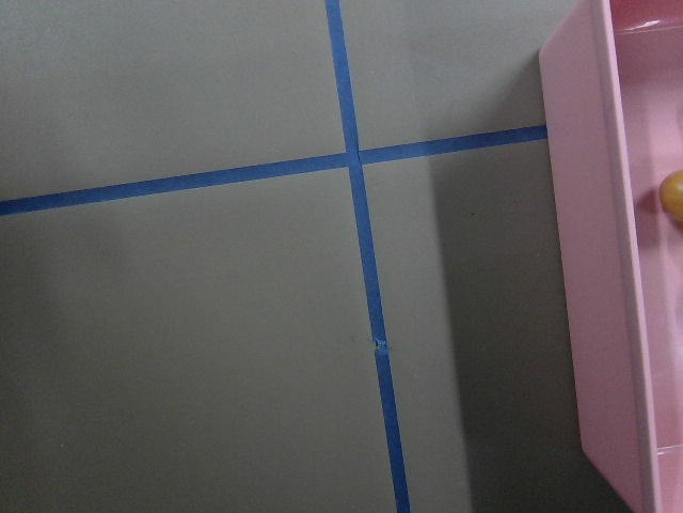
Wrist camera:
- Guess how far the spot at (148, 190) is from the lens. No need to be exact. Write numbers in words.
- Thirty-five centimetres.
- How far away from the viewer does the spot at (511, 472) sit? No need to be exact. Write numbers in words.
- Thirty-six centimetres.
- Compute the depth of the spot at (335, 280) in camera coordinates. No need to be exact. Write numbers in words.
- Thirty-six centimetres.
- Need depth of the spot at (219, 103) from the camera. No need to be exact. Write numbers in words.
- Thirty-five centimetres.
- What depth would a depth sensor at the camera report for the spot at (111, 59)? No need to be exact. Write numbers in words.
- Thirty-five centimetres.
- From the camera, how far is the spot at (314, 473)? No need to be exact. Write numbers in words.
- Thirty-six centimetres.
